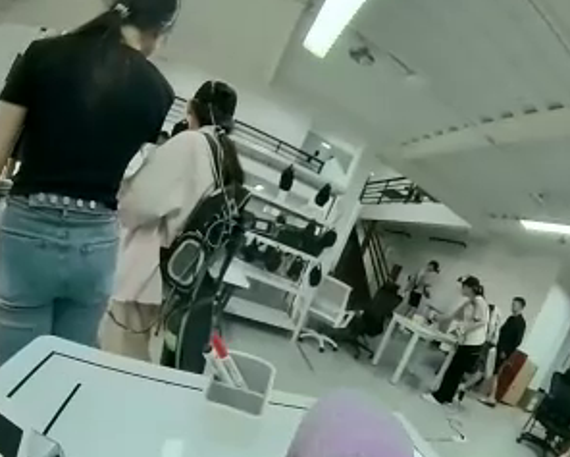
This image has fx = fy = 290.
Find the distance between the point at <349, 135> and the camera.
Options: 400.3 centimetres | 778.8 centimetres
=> 400.3 centimetres
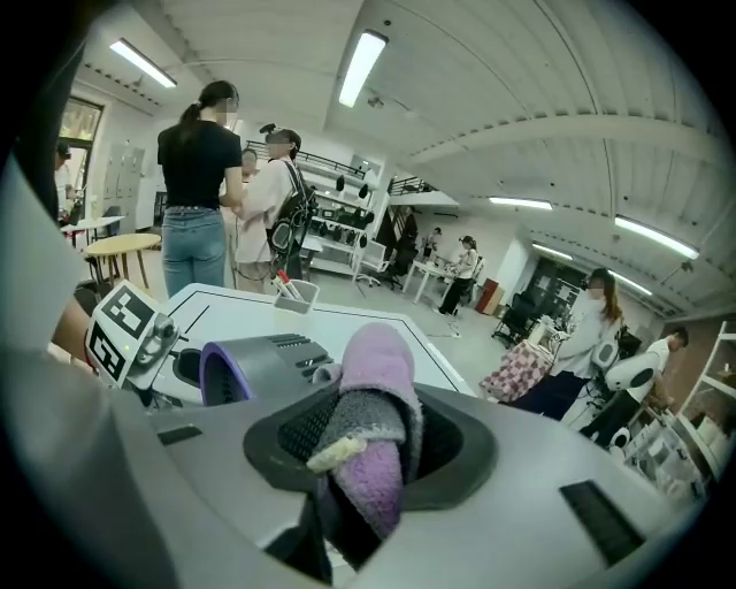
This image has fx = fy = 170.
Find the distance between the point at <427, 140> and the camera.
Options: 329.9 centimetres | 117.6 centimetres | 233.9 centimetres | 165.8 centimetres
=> 233.9 centimetres
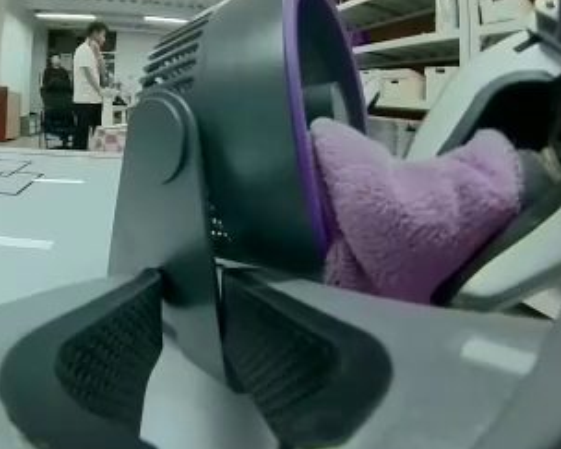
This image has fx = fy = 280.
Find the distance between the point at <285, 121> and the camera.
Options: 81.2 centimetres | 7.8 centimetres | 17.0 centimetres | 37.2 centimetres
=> 7.8 centimetres
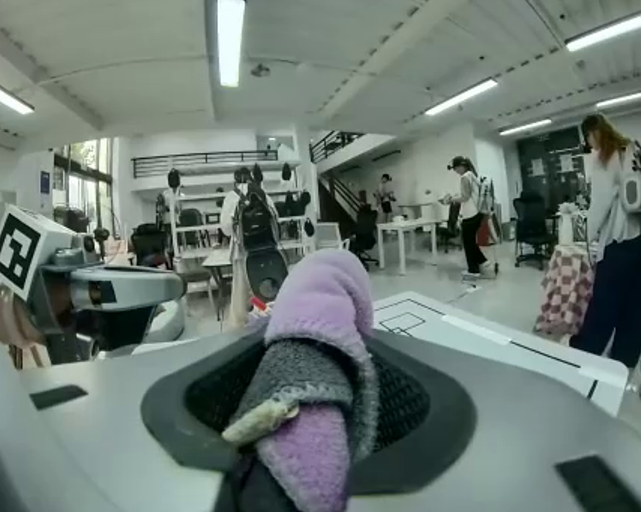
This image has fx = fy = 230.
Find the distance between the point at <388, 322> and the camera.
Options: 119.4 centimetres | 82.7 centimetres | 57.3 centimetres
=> 57.3 centimetres
